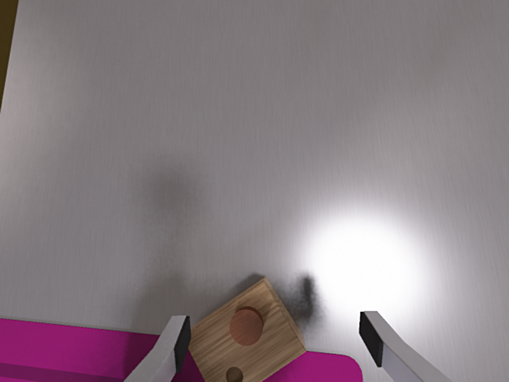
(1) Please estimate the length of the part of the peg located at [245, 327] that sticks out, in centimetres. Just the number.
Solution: 1
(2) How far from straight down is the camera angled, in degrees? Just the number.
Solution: 12
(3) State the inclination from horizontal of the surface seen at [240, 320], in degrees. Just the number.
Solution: 0
